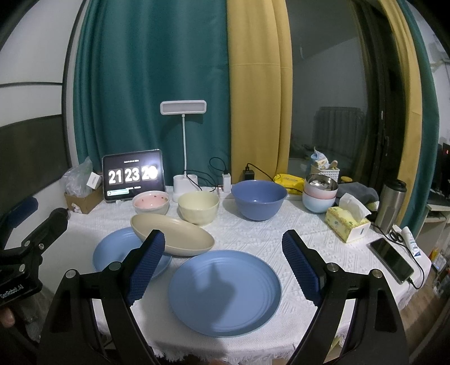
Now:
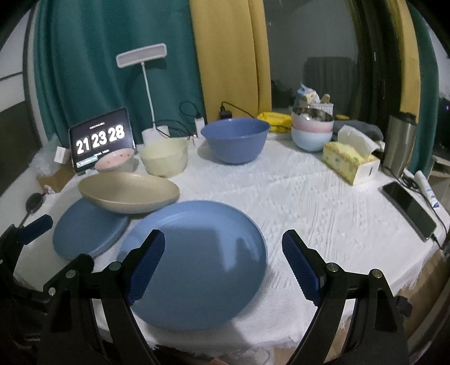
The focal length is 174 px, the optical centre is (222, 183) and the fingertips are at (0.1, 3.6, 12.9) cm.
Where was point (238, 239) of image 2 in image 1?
[260, 280]
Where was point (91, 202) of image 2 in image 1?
[140, 238]
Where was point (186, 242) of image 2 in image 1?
[221, 280]
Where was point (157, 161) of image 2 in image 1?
[194, 212]
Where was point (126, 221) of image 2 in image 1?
[170, 259]
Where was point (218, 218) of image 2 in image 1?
[246, 264]
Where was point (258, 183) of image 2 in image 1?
[274, 239]
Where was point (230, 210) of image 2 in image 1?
[254, 259]
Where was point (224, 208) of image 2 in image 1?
[249, 257]
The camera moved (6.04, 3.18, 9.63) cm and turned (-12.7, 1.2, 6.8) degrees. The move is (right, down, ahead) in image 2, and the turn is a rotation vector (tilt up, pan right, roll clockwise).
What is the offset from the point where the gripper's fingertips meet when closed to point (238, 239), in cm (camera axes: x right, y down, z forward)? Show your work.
In image 1: (260, 280)
Lens distortion: too large to triangulate
Estimated depth ≈ 22.0 cm
Right of the camera ≈ 2.0 cm
Down from the camera ≈ 7.3 cm
From the fingertips = (right, down, depth) - fingertips = (2.0, 7.3, 22.0) - (0.1, 3.6, 12.9) = (1.9, 3.7, 9.1) cm
Between the fingers? no
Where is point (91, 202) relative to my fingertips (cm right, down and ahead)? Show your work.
In image 1: (140, 238)
Lens distortion: too large to triangulate
Estimated depth ≈ 20.2 cm
Right of the camera ≈ -19.5 cm
Down from the camera ≈ 2.8 cm
From the fingertips = (right, down, depth) - fingertips = (-19.5, 2.8, 20.2) - (0.1, 3.6, 12.9) = (-19.6, -0.8, 7.3) cm
Between the fingers? no
